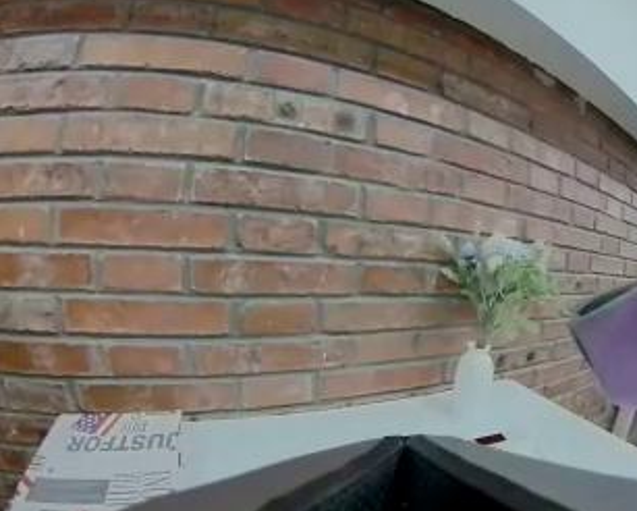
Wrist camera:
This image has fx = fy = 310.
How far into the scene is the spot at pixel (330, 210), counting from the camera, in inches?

Somewhere near 18.4 inches.

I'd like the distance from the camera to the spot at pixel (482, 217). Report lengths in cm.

Roughly 53.6 centimeters.

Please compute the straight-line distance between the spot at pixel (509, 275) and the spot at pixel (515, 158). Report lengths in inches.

The distance is about 11.2 inches.

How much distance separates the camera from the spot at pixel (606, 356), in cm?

The spot at pixel (606, 356) sits about 17.5 centimeters away.

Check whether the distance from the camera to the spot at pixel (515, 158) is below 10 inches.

No.

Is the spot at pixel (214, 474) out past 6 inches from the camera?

Yes.

